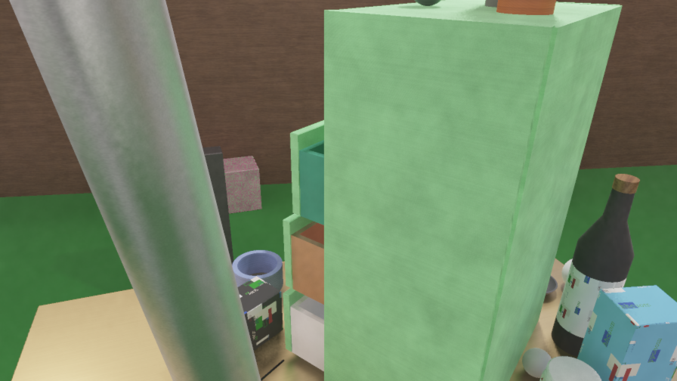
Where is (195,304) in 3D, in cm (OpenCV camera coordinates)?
(-9.8, 7.8, 31.1)

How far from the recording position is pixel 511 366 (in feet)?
2.163

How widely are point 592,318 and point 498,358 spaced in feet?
0.482

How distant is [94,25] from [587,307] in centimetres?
73.7

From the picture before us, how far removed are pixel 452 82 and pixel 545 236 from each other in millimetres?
304

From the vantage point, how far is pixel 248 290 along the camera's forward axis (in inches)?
29.24

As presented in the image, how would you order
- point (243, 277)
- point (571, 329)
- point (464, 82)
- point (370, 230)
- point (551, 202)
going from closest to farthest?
1. point (464, 82)
2. point (370, 230)
3. point (551, 202)
4. point (571, 329)
5. point (243, 277)

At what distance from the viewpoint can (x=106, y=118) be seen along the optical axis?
23.1 centimetres

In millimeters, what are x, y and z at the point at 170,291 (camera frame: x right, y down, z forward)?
(-111, 67, 299)

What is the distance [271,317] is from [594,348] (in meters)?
0.466

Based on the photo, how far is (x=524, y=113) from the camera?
360mm

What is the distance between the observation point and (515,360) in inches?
26.99

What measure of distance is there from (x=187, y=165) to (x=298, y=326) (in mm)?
469

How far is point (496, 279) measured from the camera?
42.7 cm

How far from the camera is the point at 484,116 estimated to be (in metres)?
0.380

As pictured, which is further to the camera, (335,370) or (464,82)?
(335,370)

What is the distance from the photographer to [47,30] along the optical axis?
0.208 metres

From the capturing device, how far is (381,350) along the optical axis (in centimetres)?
55.8

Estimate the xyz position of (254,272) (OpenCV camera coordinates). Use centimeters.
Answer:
(-17.1, 16.7, 92.2)

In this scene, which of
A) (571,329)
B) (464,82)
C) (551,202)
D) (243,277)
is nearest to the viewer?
(464,82)

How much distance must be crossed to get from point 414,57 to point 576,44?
14.5 centimetres

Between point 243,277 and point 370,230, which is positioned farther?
point 243,277

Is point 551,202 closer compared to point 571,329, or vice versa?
point 551,202
